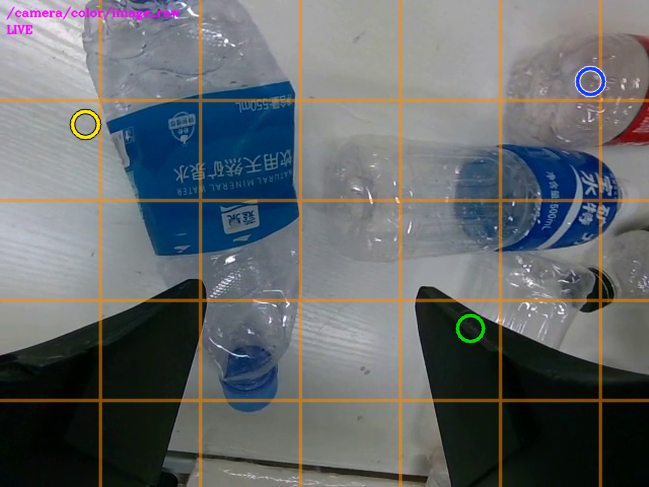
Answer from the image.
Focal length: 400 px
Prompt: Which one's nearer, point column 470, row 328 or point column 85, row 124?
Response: point column 470, row 328

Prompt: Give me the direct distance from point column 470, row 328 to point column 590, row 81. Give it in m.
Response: approx. 0.181 meters

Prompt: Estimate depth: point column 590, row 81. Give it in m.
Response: approx. 0.204 meters

